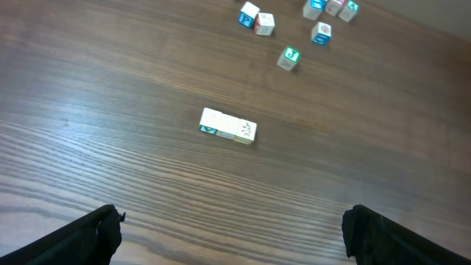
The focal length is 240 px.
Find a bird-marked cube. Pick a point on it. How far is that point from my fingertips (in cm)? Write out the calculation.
Where the fingertips would meet: at (234, 217), depth ≈ 9.5 cm
Bird-marked cube: at (321, 34), depth ≈ 50.0 cm
Ahead = object depth - fingertip depth = 50.0 - 9.5 = 40.5 cm
Right of the fingertips ≈ 17.9 cm
Down from the fingertips ≈ -24.2 cm
Straight-line distance = sqrt(ahead^2 + right^2 + down^2) = sqrt(40.5^2 + 17.9^2 + (-24.2)^2) = 50.5 cm
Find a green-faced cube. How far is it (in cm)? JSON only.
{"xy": [349, 12], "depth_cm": 55.0}
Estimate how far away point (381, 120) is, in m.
0.51
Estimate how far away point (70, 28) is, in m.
0.40
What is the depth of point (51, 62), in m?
0.37
